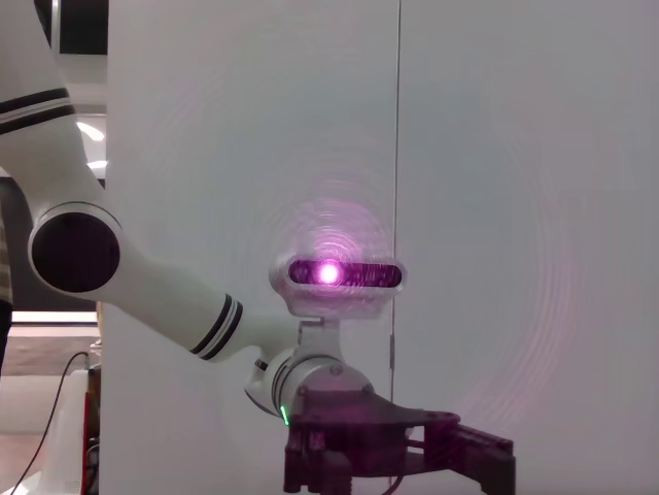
Query: Distance from camera to the point at 218,398: does it exceed 70 in? Write 1 for yes and 0 for no.
Result: 0
Query: Camera distance of the point at 635,255?
Result: Roughly 30.2 in.
Query: From where this photo was taken, how far away is the point at 584,253?
Result: Looks like 30.2 in.
